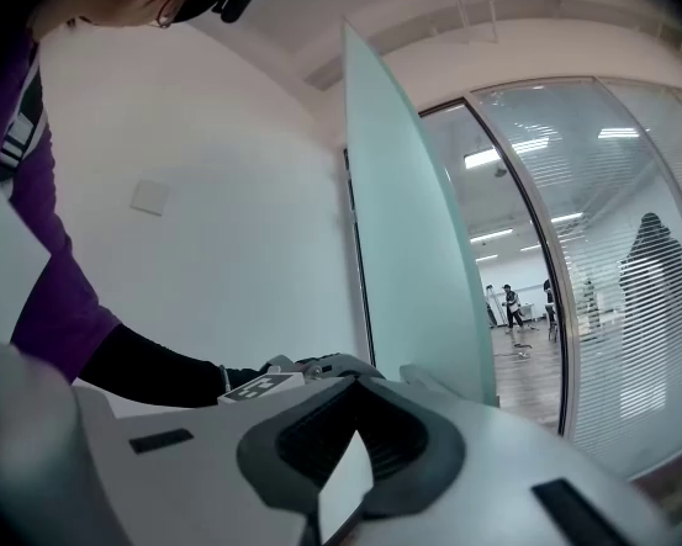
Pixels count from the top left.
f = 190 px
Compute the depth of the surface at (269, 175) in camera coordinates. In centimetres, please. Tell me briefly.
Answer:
The surface at (269, 175) is at a depth of 71.4 cm.
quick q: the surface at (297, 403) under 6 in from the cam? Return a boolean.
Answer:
True
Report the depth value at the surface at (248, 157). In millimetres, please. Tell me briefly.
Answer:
The range from the camera to the surface at (248, 157) is 639 mm.
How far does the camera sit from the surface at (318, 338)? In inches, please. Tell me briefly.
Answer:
Looking through the camera, the surface at (318, 338) is about 29.0 in away.
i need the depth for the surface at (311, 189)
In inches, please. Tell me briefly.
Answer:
The camera sees the surface at (311, 189) at a depth of 36.4 in.
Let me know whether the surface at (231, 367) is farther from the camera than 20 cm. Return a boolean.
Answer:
True
